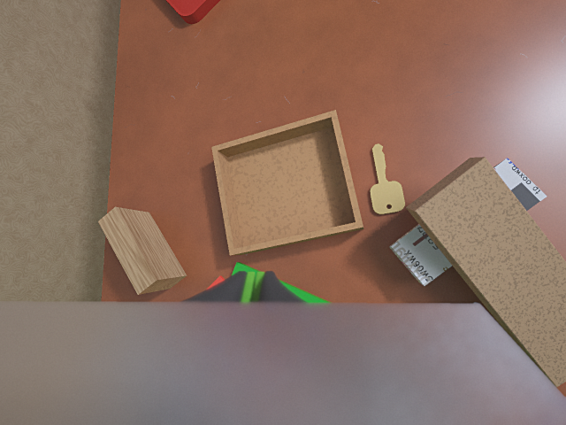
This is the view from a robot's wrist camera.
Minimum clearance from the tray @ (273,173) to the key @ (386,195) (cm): 1.1
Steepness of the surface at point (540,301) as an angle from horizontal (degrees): 18
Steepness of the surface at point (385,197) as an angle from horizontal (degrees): 0
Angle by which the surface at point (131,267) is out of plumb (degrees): 90
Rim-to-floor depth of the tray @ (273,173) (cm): 2.1
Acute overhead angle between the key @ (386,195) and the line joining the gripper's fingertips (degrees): 81
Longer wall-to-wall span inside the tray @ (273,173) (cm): 9.9
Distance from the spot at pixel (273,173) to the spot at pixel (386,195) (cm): 9.6
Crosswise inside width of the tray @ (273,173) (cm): 8.5
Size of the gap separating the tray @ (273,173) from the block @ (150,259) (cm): 5.7
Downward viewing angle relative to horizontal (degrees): 74
